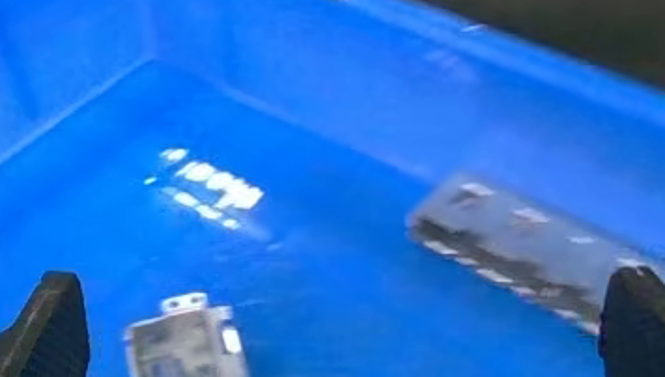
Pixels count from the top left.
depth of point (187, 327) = 27 centimeters
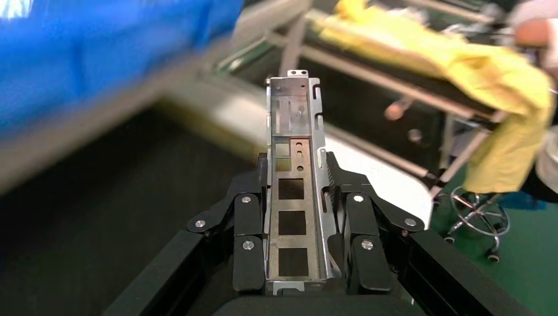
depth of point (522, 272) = 134 centimeters
